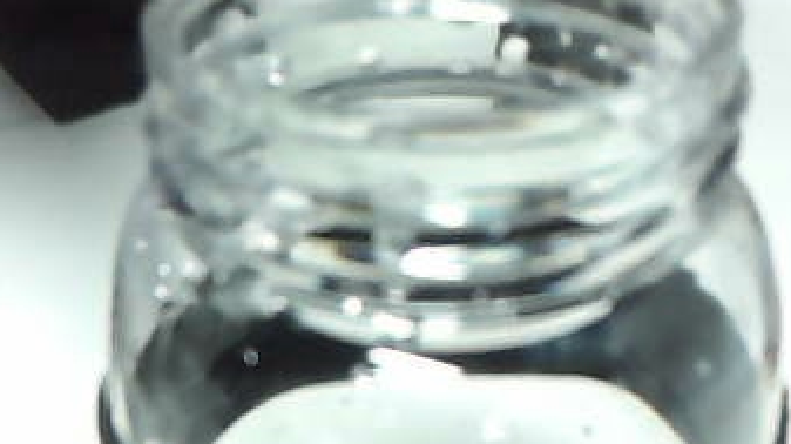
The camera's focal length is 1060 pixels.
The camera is 0.157m above the tabletop.
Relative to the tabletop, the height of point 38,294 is 0.000m.
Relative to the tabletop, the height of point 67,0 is 0.029m.
